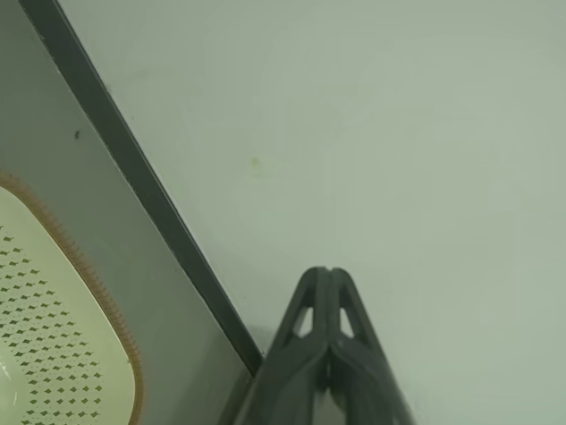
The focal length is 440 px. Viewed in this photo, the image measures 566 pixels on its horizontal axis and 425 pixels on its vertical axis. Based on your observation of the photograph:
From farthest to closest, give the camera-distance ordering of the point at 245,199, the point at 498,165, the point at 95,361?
the point at 245,199 > the point at 498,165 > the point at 95,361

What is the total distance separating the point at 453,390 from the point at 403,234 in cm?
33.5

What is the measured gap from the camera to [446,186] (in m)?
0.554

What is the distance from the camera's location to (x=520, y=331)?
626mm

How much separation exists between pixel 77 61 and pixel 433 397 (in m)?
0.765

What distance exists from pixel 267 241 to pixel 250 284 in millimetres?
95

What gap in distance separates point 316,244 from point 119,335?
319 mm

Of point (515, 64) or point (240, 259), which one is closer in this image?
point (515, 64)

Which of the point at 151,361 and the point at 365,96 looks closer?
the point at 365,96

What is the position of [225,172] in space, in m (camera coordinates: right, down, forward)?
(-0.077, -0.054, 0.622)

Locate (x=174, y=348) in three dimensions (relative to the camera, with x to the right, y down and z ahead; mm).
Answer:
(-179, 227, 720)

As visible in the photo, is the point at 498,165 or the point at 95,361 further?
the point at 498,165

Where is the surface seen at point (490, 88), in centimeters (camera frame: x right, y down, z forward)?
(23.5, -14.1, 48.8)

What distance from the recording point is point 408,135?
537 millimetres

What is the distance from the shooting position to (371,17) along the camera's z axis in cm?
48.8

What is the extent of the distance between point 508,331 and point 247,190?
17.93 inches

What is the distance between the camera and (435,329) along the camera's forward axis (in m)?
0.667

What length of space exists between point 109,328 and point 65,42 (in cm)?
38.2

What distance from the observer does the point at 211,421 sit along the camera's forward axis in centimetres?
75.8

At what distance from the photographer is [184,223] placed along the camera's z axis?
68.9 cm

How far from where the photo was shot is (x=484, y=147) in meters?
0.520

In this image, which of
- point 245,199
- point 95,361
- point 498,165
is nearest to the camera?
point 95,361

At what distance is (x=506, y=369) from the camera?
0.668 m
